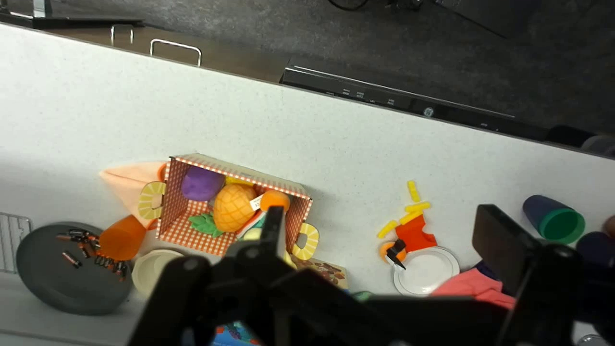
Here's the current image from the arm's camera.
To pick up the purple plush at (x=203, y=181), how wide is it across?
7.1 centimeters or so.

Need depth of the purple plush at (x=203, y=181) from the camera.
It's about 67.3 centimeters away.

